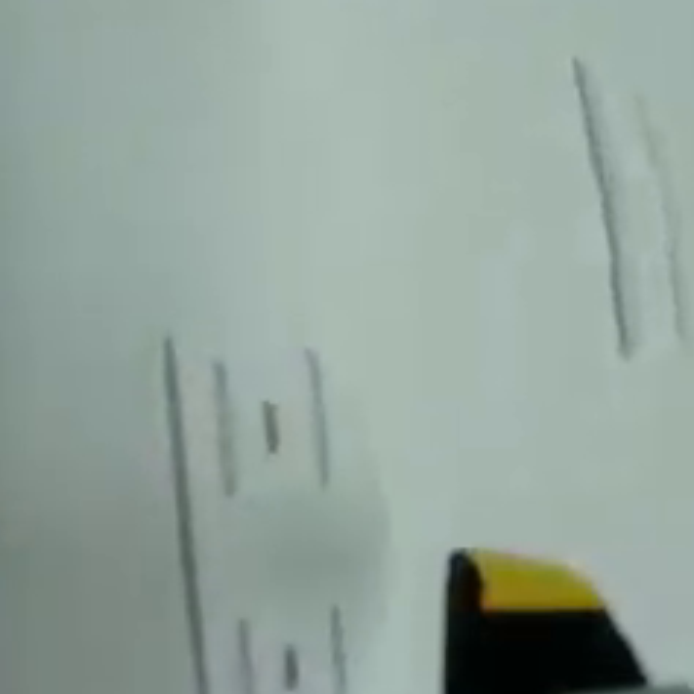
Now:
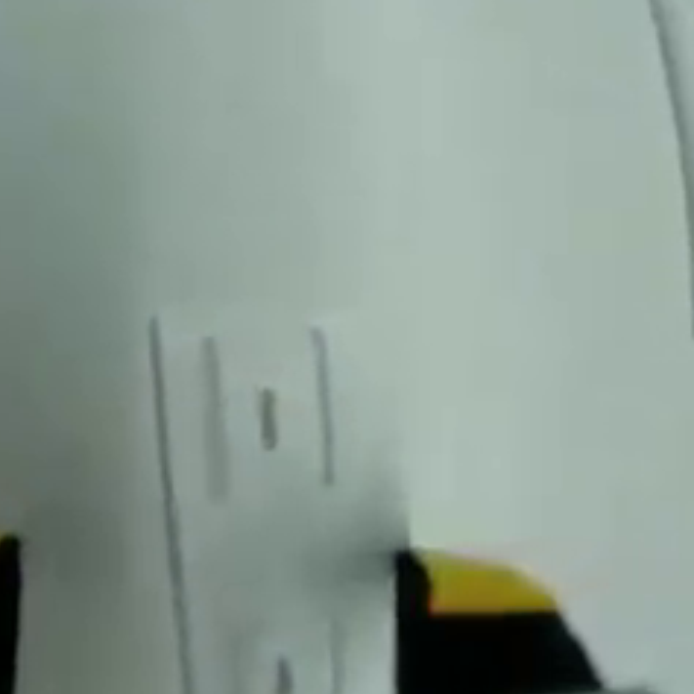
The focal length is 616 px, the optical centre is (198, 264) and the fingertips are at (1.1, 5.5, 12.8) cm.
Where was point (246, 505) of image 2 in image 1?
[255, 505]
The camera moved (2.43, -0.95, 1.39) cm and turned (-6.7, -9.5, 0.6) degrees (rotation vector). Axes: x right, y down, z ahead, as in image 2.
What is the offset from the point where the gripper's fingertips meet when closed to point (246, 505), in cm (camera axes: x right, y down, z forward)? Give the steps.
Match in image 1: (255, 505)
Lens distortion: significant, but it mostly cancels in the depth
Corrected for the turn = (255, 505) rotated by (6.7, 9.5, -0.6) degrees = (359, 430)
Parallax in x = 359 − 246 = 113 px
Pixels from centre = 359 − 198 = 161 px
Depth = (focal length × move right − pixels from centre × move ahead) ÷ parallax = (616 × 2.43 − 161 × 1.39) ÷ 113 = (1496.88 − 223.79) ÷ 113 = 1273.09 ÷ 113 = 11.3 cm
Right of the camera ≈ 0.9 cm
Down from the camera ≈ 4.7 cm
Offset = (right, down, depth) − fingertips = (0.9, 4.7, 11.3) − (1.1, 5.5, 12.8) = (-0.2, -0.8, -1.5) cm
Is that point where the fingertips would close? yes
